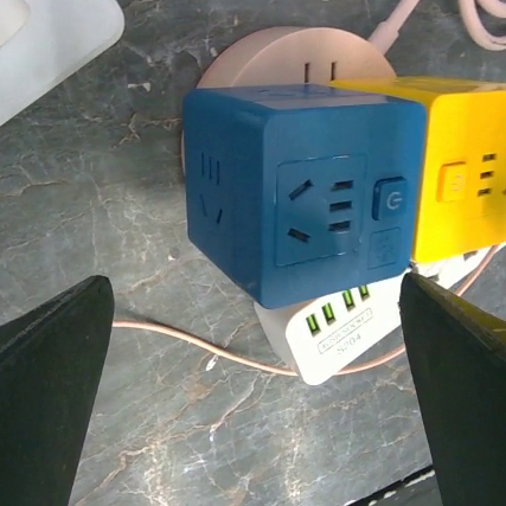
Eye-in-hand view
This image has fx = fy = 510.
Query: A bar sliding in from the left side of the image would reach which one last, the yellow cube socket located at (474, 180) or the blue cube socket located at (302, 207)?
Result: the yellow cube socket
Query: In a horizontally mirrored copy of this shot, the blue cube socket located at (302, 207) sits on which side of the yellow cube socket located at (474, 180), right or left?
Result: right
